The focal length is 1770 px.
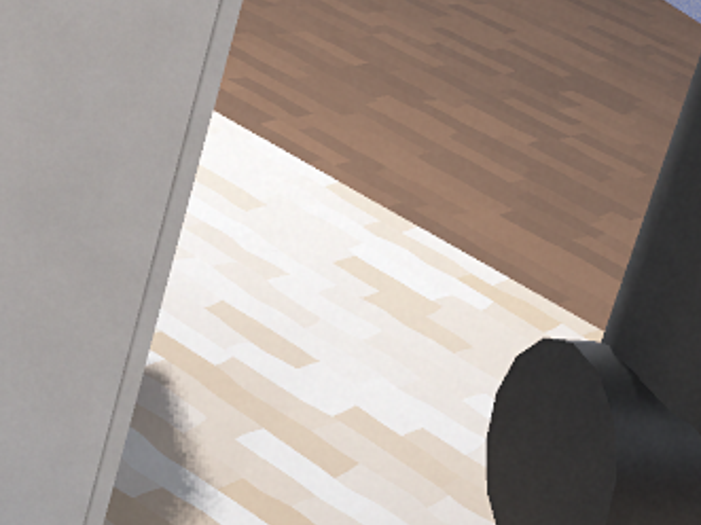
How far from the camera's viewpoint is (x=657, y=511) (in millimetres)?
741

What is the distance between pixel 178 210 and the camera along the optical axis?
0.61 metres

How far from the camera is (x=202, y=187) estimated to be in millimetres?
1237

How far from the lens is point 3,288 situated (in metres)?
0.62

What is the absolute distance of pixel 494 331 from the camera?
45.73 inches

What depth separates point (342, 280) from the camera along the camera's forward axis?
45.88 inches

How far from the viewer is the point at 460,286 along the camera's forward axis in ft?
3.97
